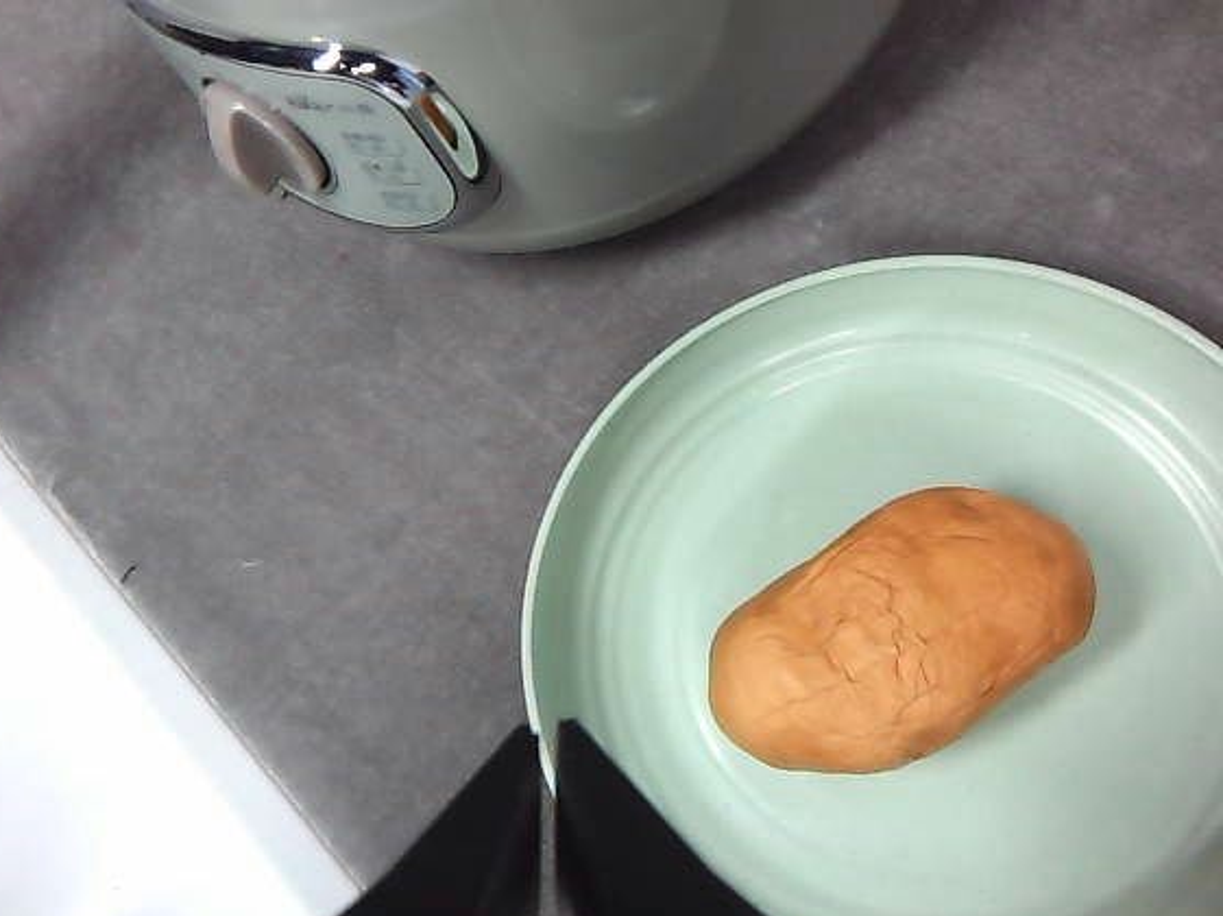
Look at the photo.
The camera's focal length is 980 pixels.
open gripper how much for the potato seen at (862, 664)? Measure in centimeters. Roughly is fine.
5 centimeters.
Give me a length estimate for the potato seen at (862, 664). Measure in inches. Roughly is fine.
3 inches.
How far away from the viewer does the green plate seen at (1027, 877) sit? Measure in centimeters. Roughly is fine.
24 centimeters.
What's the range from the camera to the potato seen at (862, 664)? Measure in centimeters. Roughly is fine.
22 centimeters.
